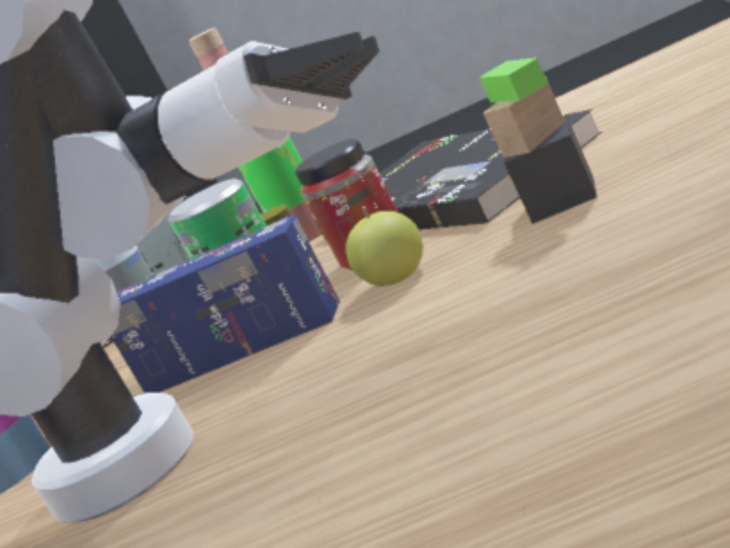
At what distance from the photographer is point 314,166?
96.8 cm

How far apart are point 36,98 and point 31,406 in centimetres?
20.1

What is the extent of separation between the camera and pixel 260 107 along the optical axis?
64.8 cm

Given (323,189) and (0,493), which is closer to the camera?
(0,493)

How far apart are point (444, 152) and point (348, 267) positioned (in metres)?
0.208

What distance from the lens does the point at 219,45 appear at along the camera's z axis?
1.127 metres

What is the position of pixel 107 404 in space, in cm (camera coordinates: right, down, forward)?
(-17.2, 8.8, 77.5)

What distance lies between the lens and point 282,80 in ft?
2.130

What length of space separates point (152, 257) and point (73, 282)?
1.298 ft

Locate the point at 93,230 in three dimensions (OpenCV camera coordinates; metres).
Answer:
(-0.172, -0.028, 0.730)

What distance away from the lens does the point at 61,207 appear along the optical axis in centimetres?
72.8

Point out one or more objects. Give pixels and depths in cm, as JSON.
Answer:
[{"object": "jar", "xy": [342, 193], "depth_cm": 96.7}, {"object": "block", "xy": [524, 121], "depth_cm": 86.9}]

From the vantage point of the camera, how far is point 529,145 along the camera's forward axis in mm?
871

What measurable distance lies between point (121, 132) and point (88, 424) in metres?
0.198

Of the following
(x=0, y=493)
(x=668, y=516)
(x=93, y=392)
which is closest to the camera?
(x=668, y=516)

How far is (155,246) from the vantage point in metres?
1.154

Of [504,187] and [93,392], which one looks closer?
[93,392]

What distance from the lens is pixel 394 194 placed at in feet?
3.542
